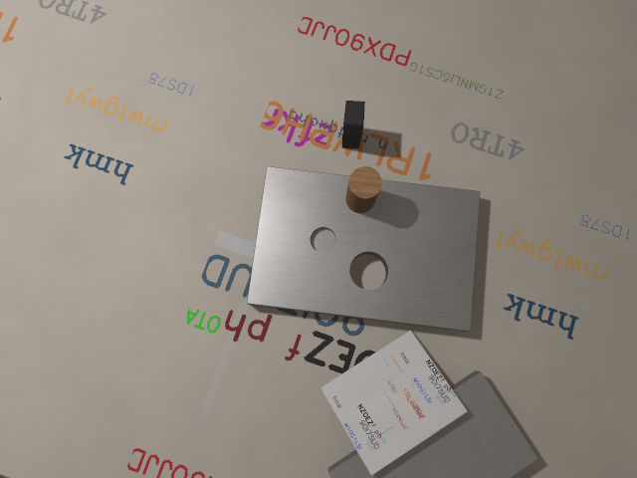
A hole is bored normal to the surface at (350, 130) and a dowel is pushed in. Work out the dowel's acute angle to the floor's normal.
90°
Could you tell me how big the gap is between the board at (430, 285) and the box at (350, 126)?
1 inch
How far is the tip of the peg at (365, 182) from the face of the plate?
2 inches
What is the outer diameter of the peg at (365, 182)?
1 inch
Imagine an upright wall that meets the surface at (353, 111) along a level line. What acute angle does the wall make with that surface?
90°
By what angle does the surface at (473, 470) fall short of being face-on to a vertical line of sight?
0°
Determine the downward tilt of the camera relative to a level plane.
80°
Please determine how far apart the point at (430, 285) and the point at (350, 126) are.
5 inches
